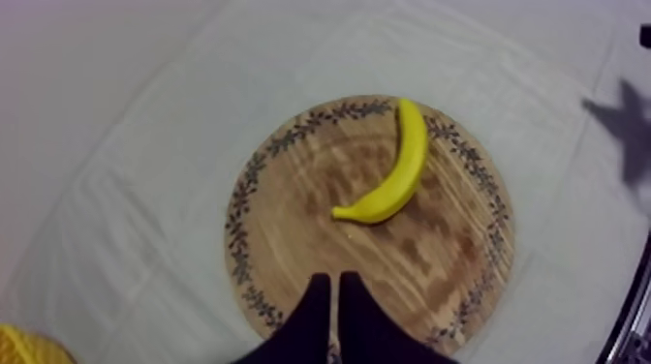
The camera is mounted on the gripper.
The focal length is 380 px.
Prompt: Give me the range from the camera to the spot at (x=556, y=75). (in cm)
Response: 42.9 cm

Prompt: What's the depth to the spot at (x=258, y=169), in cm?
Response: 46.0 cm

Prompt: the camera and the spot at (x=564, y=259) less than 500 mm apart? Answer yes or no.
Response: yes

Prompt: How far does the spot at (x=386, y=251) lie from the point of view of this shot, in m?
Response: 0.400 m

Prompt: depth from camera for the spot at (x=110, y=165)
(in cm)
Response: 50.9 cm

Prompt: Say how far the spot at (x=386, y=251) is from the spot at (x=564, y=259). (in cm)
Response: 21.3 cm

